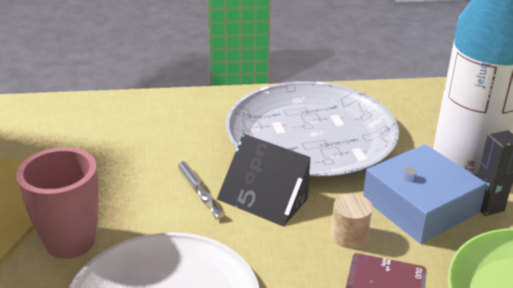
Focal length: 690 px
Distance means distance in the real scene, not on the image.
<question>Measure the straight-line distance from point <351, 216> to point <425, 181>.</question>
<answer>3 inches</answer>
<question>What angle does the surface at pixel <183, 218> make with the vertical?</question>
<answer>90 degrees</answer>
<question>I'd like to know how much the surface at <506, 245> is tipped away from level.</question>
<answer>34 degrees</answer>
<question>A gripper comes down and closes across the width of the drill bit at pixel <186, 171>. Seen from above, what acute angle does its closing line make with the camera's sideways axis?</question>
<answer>29 degrees</answer>
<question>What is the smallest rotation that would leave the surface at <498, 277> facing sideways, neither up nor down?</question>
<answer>90 degrees</answer>
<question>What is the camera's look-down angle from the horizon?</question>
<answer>34 degrees</answer>
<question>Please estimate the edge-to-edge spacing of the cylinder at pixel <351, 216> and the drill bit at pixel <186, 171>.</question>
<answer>3 inches</answer>
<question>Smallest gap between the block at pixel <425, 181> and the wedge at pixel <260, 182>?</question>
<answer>2 inches</answer>
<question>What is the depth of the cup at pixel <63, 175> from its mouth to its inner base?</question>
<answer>3 inches</answer>
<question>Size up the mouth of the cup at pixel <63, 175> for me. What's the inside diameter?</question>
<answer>2 inches</answer>
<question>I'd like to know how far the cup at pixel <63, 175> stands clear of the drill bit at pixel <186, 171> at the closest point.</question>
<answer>3 inches</answer>
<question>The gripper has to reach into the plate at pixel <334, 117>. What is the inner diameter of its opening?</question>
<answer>6 inches</answer>
